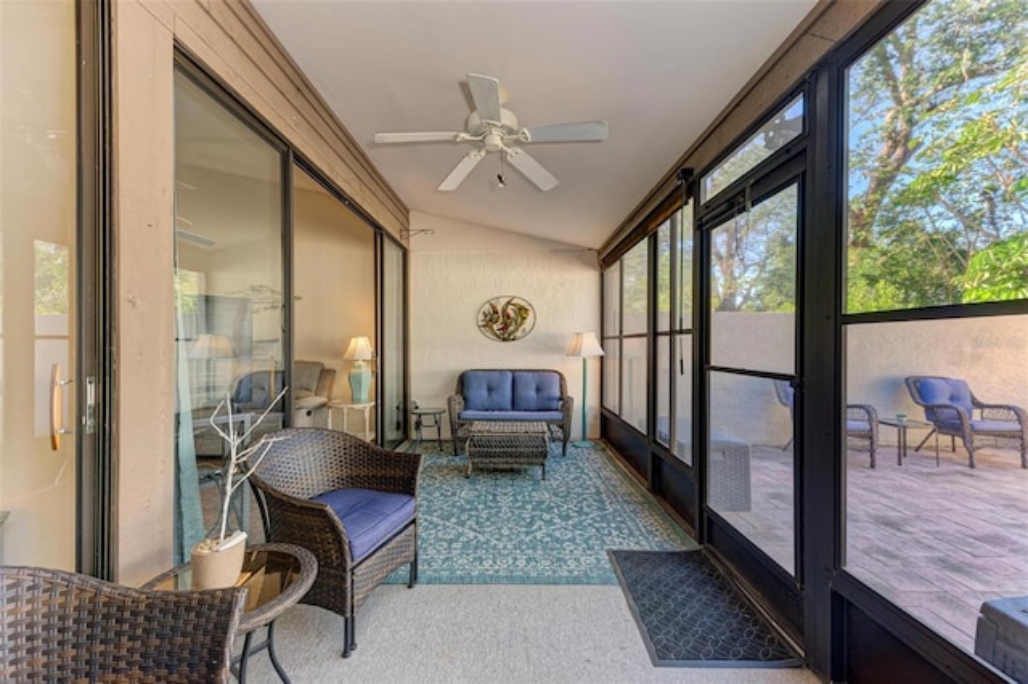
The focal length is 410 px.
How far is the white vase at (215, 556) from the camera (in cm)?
122.1
